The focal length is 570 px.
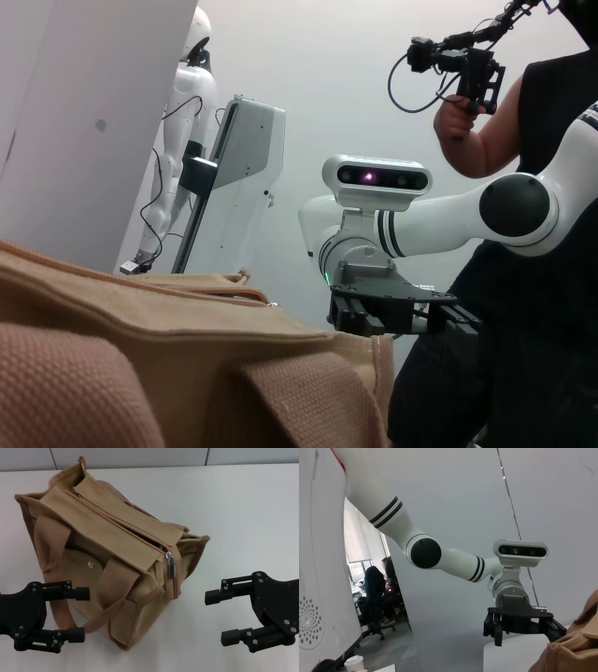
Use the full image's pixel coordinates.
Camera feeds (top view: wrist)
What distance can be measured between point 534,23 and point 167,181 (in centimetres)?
214.9

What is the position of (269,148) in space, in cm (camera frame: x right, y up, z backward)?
(-9.2, 31.3, -227.9)

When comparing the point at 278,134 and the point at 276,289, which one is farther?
the point at 276,289

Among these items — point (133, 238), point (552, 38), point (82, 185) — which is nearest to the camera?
point (82, 185)

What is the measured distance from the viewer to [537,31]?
3.037 meters

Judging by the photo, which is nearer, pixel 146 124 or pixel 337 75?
pixel 146 124

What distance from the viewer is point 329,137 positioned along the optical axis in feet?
10.319

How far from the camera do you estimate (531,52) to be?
302.3 cm

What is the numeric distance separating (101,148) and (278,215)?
204.6 cm

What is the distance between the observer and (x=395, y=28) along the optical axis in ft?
10.365

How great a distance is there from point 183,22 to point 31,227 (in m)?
0.546

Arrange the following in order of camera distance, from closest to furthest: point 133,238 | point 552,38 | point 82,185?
point 82,185 < point 133,238 < point 552,38

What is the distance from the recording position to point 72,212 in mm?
1052

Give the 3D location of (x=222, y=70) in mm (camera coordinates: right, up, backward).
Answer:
(-393, 882, -3216)

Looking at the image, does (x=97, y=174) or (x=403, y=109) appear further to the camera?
(x=403, y=109)

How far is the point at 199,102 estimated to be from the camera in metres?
2.261

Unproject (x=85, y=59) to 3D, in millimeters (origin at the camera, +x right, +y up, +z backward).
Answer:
(-340, 276, -943)

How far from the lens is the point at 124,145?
1154mm

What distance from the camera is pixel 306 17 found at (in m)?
3.192

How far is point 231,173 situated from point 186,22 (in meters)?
1.041

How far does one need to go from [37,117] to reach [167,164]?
1324 millimetres

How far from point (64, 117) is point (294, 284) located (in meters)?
2.216

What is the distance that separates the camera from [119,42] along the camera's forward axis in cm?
101.8
